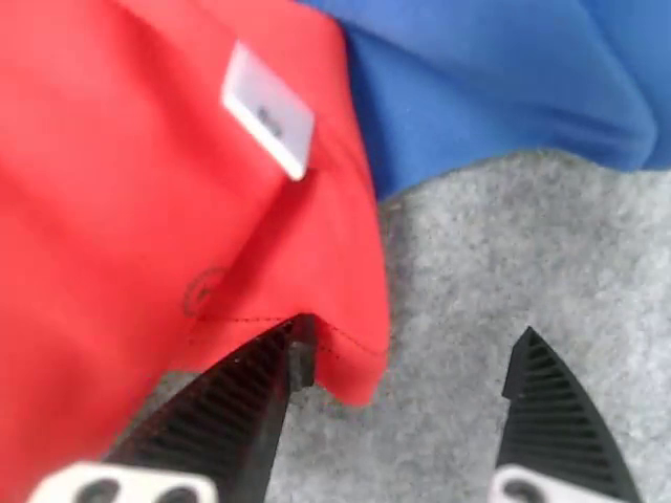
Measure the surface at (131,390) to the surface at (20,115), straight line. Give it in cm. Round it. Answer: approx 7 cm
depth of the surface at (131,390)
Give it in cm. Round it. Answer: Looks like 12 cm.
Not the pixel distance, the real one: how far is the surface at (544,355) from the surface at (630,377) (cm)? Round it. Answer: My estimate is 5 cm.
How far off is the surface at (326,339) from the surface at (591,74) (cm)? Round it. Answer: About 9 cm.
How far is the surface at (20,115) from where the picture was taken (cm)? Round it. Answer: 10 cm or so.
